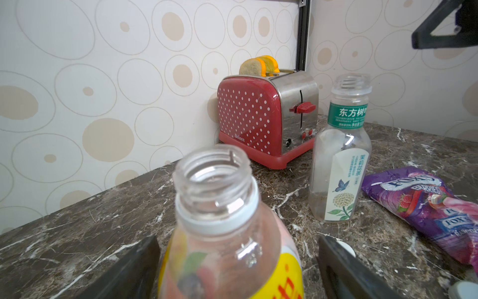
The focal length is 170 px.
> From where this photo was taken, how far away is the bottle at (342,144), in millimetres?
211mm
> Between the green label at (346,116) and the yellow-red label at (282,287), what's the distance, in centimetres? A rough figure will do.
20cm
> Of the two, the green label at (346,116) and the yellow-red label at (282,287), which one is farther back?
The green label
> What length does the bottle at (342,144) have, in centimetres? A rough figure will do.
20cm
